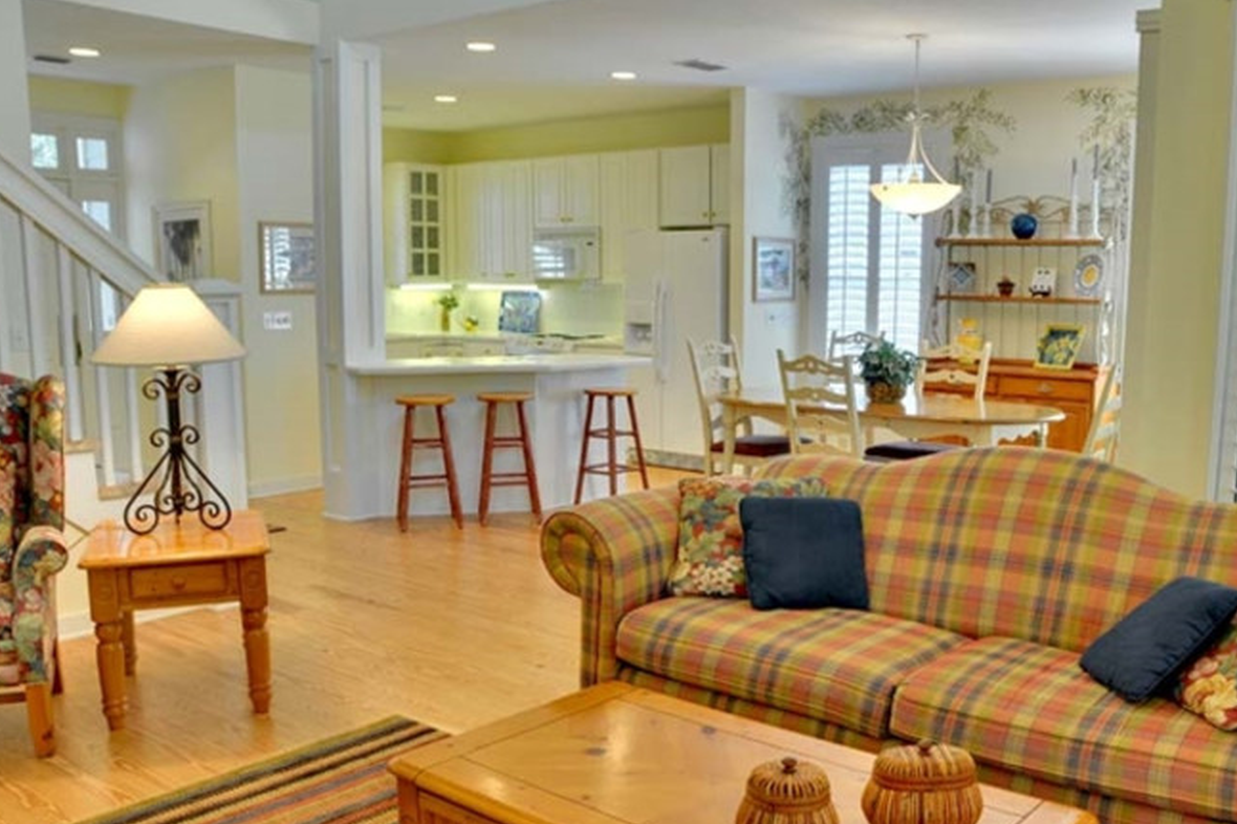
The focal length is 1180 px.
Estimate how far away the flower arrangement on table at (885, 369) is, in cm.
559.2
